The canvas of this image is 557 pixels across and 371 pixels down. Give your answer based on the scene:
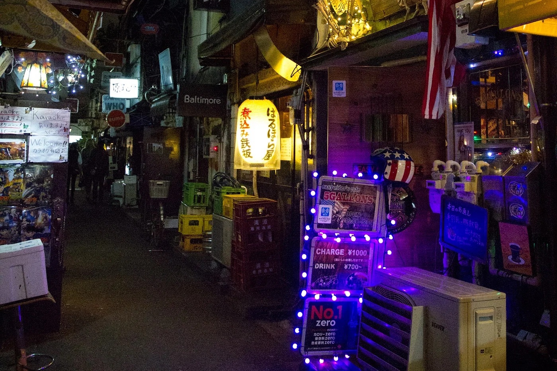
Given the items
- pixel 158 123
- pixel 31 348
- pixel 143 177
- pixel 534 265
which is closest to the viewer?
pixel 534 265

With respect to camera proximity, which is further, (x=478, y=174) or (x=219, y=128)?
(x=219, y=128)

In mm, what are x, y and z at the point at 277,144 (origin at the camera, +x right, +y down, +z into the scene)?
(-11, -768, 8602)

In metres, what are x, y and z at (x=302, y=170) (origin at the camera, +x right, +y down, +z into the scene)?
(0.38, -0.24, 7.35)

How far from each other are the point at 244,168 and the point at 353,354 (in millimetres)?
4413

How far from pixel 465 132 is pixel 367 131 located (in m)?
1.18

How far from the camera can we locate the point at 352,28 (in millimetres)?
7074

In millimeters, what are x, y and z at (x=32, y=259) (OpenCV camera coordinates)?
(-2640, 797, 4957)

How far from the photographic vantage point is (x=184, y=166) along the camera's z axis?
58.7ft

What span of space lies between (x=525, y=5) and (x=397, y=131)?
2747 millimetres

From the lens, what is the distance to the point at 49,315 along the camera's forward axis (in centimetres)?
622

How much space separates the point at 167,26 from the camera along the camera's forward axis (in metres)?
20.0

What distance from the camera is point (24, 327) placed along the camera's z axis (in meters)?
6.03

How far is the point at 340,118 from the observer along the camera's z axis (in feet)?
19.4

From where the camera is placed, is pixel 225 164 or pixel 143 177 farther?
pixel 143 177

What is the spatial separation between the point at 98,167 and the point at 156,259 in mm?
11195

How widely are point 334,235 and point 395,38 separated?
231 centimetres

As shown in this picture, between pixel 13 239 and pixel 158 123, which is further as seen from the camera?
pixel 158 123

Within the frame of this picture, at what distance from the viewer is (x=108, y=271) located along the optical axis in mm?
9930

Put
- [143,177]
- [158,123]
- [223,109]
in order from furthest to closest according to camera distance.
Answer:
[158,123] → [143,177] → [223,109]

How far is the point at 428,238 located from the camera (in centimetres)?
598

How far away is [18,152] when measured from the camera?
19.9 feet

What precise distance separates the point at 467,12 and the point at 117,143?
87.2ft
